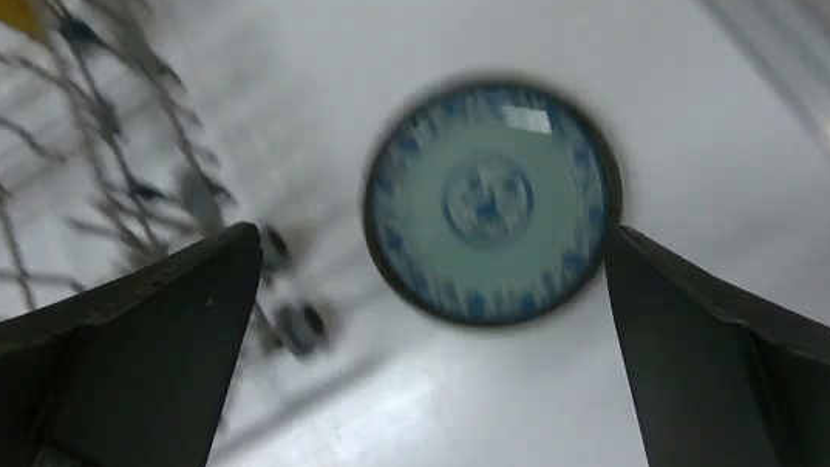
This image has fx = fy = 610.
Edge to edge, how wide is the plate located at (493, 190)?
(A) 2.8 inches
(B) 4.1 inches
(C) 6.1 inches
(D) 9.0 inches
C
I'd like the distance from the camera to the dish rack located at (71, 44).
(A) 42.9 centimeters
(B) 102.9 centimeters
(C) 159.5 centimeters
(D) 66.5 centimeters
A
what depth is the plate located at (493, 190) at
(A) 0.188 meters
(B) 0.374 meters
B
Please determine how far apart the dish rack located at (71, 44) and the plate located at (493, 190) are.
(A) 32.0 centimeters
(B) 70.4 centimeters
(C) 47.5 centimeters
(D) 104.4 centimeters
A
